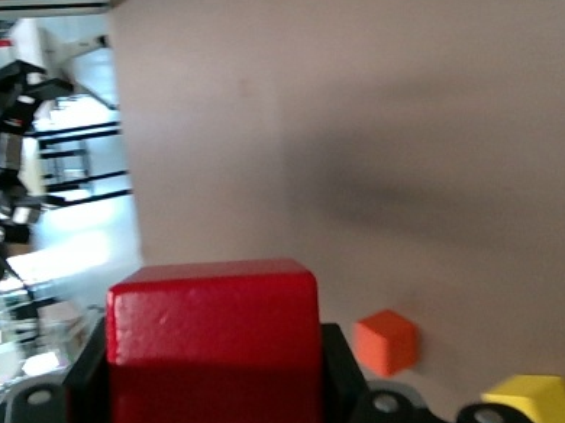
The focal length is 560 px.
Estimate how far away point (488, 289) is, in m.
0.53
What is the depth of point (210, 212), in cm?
107.5
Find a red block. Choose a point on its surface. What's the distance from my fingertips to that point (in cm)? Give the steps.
Where the fingertips would meet: at (226, 350), depth ≈ 16.4 cm
Red block: at (212, 342), depth ≈ 13.3 cm
Forward = object depth − fingertip depth = 13.3 − 16.4 = -3.1 cm
Right of the fingertips ≈ -0.1 cm
Down from the fingertips ≈ -1.3 cm
Straight-line distance = √(forward² + right² + down²) = √((-3.1)² + (-0.1)² + (-1.3)²) = 3.4 cm
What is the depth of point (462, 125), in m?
0.53
